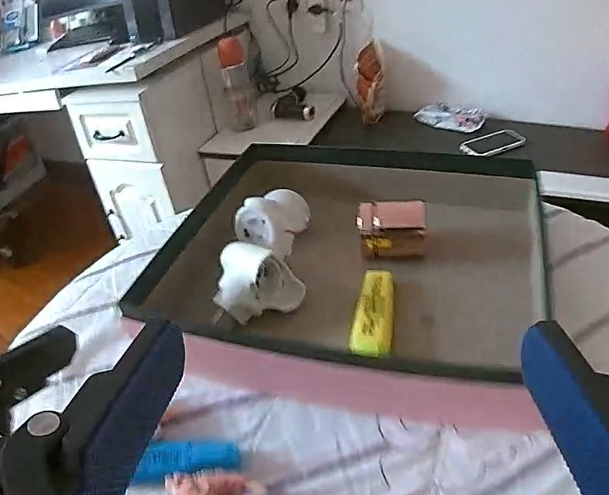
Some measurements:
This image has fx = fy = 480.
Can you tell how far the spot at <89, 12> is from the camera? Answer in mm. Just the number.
1471

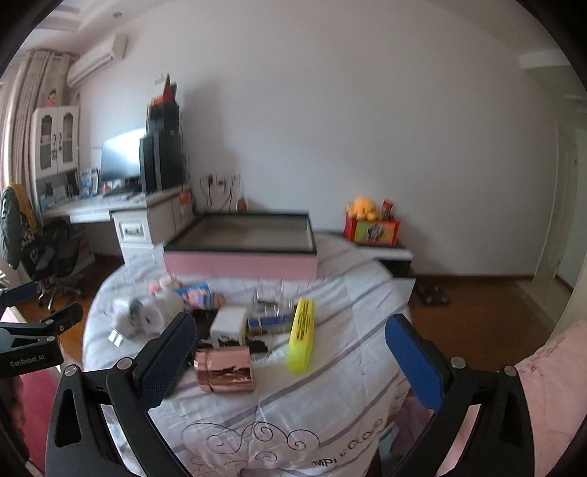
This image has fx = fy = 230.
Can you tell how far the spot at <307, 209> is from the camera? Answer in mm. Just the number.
1505

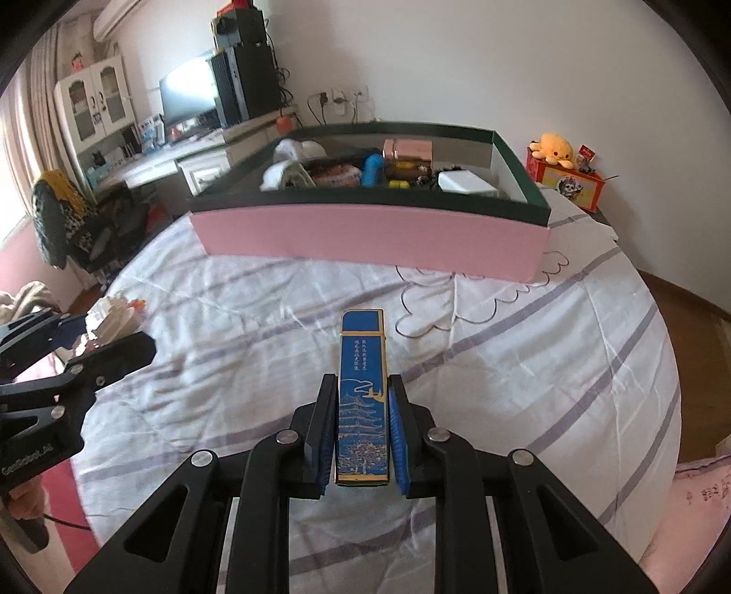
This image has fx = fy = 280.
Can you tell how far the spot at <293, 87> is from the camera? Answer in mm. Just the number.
1010

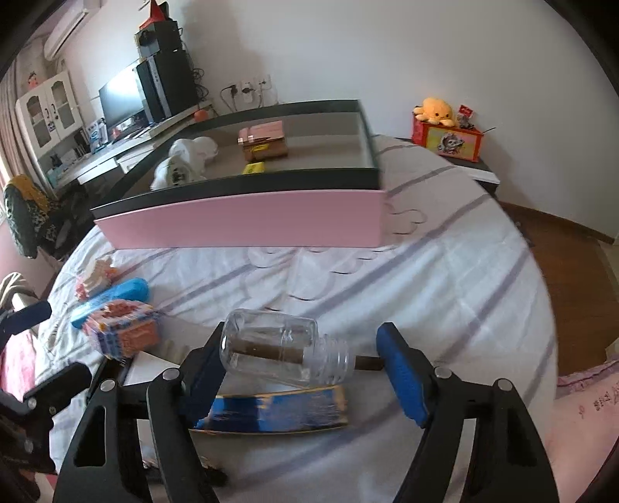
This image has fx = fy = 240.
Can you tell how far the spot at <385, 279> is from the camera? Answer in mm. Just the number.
141

